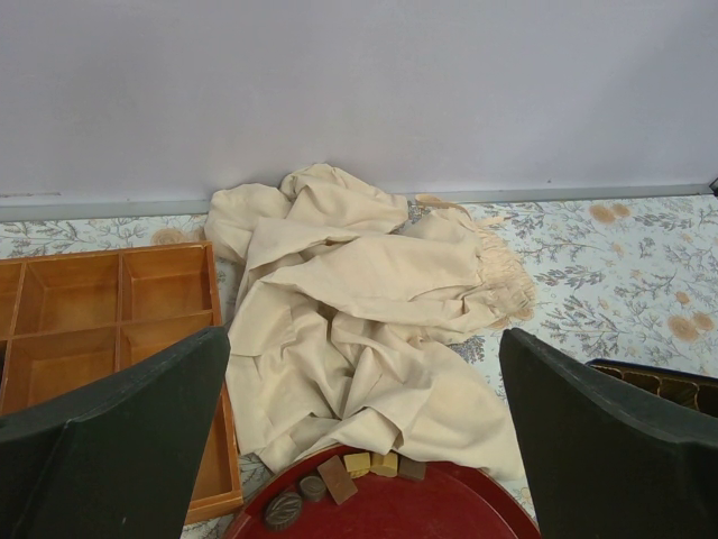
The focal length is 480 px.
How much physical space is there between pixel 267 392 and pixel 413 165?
36.3 centimetres

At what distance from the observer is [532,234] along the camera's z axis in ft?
2.18

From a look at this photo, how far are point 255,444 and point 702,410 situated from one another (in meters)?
0.46

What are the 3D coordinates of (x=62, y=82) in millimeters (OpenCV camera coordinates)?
(-283, -178, 465)

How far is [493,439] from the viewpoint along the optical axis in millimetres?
426

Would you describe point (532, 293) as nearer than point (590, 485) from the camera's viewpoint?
No

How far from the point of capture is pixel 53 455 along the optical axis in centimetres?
6.9

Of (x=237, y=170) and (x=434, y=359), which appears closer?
(x=434, y=359)

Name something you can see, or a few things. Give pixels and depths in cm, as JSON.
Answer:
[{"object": "cloth", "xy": [365, 326], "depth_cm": 48.9}]

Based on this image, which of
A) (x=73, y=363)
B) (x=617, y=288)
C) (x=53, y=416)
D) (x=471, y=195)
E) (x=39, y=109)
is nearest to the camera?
(x=53, y=416)

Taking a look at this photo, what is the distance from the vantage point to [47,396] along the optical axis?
0.43m

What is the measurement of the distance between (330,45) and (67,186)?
342 mm

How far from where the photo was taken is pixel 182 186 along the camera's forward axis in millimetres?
595

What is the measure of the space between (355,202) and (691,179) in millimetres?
626

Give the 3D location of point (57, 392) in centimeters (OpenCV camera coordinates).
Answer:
(-27.0, 11.0, 43.5)

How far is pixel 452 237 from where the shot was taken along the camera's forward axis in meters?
0.55

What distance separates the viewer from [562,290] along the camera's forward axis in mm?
610

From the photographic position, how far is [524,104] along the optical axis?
0.60 metres
